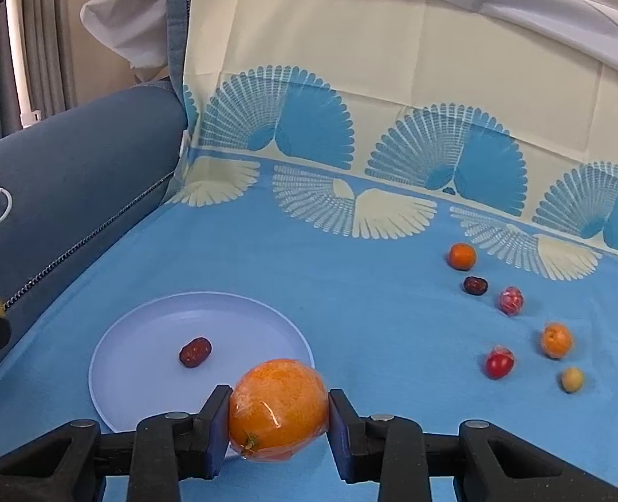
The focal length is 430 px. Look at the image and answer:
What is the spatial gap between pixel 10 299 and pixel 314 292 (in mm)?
348

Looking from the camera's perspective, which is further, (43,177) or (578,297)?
(578,297)

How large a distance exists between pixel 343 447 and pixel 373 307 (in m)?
0.393

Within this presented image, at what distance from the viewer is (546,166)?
652 millimetres

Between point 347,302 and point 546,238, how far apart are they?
413 millimetres

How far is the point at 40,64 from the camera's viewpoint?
33.46 inches

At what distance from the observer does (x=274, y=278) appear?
0.526m

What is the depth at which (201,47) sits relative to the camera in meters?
0.703

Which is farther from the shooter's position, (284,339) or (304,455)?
(284,339)

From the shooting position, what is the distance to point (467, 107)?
652 millimetres

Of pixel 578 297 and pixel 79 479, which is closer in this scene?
pixel 79 479

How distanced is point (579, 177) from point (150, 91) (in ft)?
2.560

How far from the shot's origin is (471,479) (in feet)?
0.243

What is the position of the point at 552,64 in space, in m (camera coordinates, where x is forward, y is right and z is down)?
(0.591, 0.412, -0.326)

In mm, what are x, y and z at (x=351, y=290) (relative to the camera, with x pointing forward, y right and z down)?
(515, 52, 47)

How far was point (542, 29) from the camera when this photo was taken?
22.20 inches

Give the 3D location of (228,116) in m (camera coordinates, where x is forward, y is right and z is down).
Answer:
(0.719, -0.137, -0.239)

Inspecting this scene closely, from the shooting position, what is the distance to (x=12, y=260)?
37.3cm

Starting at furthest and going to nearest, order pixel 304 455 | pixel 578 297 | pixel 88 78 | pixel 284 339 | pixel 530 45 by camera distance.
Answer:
pixel 88 78 > pixel 530 45 > pixel 578 297 > pixel 284 339 > pixel 304 455

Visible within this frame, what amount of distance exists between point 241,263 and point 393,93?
38.0 centimetres

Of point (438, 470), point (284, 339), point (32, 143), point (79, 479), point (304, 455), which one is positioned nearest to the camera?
point (79, 479)

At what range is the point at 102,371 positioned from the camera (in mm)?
345

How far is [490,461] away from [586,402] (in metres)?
0.414
